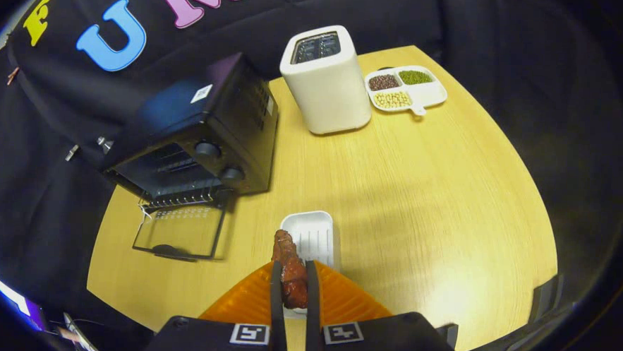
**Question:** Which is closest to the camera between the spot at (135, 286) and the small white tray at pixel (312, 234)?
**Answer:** the small white tray at pixel (312, 234)

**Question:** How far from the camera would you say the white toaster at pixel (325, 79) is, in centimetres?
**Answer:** 32.0 centimetres

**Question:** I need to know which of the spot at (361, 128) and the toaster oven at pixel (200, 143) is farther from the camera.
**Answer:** the spot at (361, 128)

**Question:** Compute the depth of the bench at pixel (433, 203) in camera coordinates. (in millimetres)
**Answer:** 291 millimetres

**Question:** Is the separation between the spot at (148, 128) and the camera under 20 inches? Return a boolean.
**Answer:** true

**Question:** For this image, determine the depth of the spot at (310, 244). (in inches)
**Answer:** 10.7 inches

